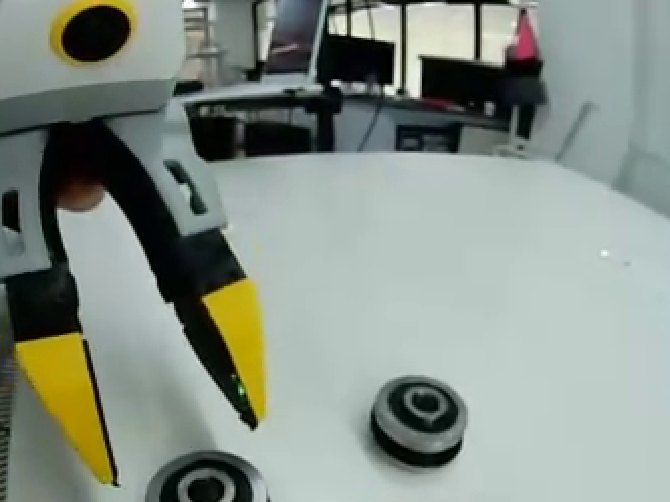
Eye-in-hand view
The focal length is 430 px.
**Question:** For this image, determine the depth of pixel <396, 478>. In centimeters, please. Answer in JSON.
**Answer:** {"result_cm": 15.6}

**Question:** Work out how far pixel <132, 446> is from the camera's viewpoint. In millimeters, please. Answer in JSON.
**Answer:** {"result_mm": 150}

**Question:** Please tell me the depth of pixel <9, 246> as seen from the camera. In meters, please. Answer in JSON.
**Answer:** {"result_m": 0.106}

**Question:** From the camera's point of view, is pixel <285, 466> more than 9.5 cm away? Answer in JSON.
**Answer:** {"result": true}

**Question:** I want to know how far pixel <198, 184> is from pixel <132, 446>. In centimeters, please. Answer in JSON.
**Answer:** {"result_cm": 11.3}

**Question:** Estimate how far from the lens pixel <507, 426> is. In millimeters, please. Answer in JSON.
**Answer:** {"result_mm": 189}

